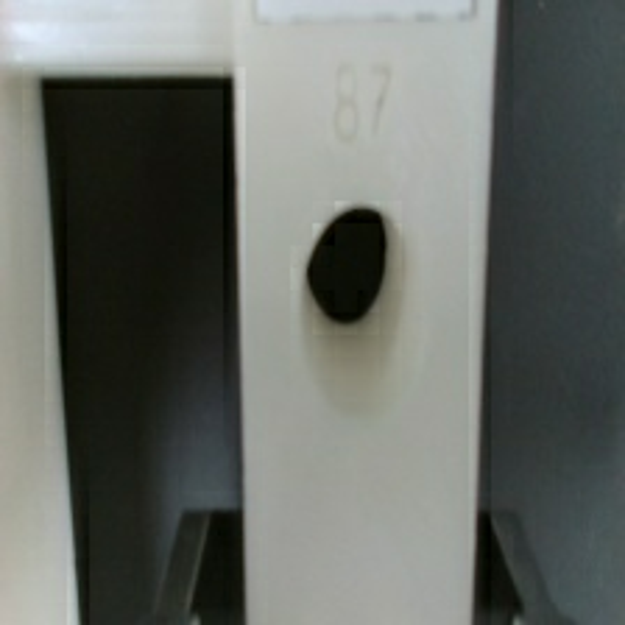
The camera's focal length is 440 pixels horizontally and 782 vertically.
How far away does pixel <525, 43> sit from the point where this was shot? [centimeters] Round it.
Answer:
8 cm
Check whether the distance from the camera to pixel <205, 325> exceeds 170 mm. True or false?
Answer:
false
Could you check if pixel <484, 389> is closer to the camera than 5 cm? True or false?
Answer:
false
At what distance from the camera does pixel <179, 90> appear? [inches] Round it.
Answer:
3 in
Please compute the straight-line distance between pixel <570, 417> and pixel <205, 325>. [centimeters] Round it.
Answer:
7 cm
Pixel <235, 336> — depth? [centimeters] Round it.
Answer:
9 cm
